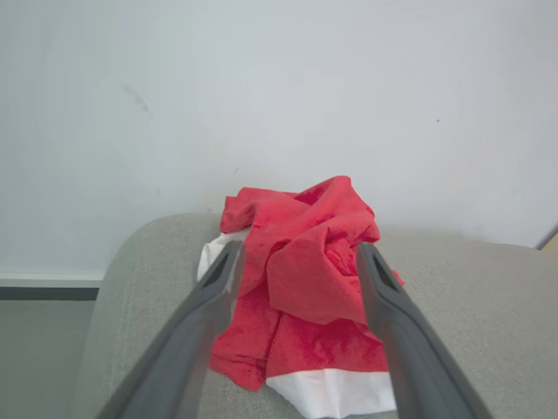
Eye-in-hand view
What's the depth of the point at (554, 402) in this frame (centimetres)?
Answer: 24.6 cm
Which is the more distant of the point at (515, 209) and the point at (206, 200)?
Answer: the point at (515, 209)
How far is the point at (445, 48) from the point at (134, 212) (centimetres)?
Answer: 60.6 cm
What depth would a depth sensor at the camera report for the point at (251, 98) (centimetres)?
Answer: 45.6 cm
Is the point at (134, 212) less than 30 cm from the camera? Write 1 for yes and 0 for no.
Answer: 0
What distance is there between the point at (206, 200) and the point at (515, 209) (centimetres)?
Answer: 88.6 cm
